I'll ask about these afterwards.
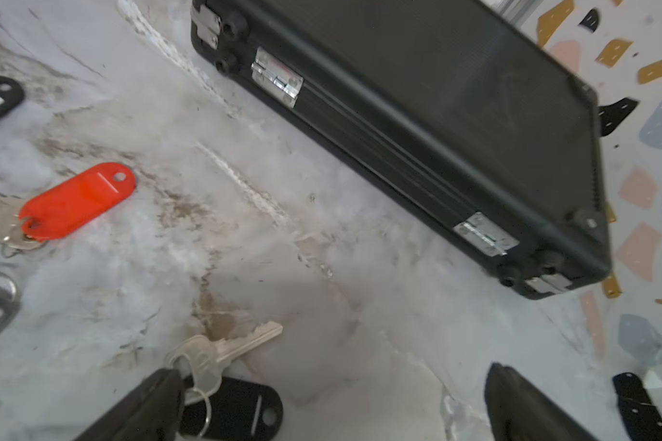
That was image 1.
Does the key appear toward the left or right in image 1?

Left.

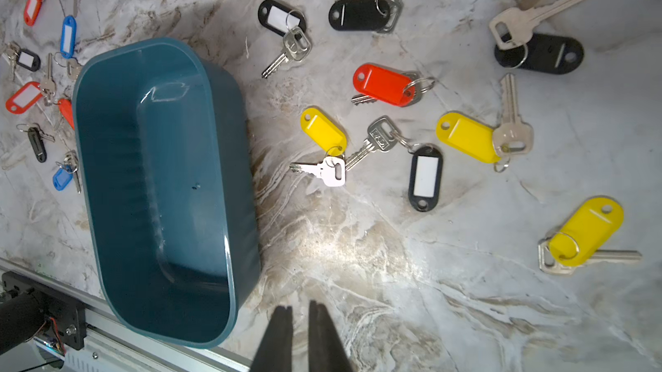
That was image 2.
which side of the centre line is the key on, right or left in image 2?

Right.

